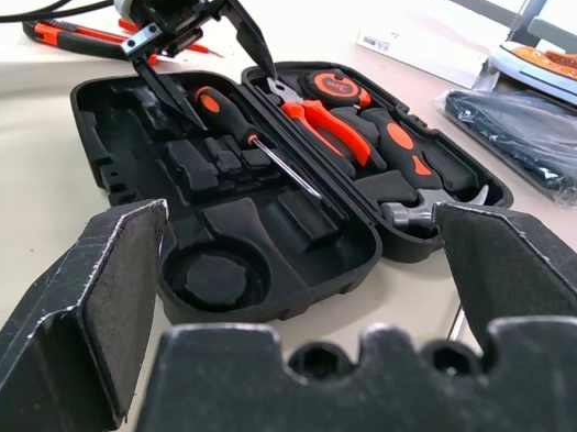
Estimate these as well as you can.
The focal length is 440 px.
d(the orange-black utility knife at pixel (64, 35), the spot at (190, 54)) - 5.0 in.
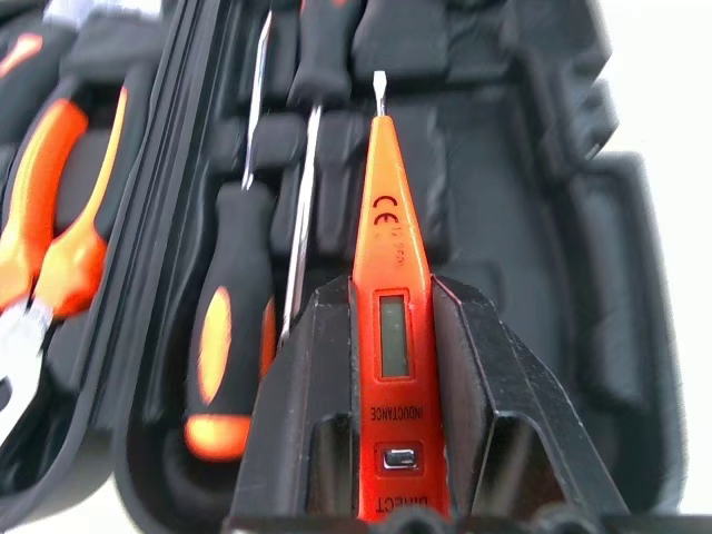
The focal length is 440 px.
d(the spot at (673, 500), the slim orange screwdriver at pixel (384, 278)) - 3.0 in.
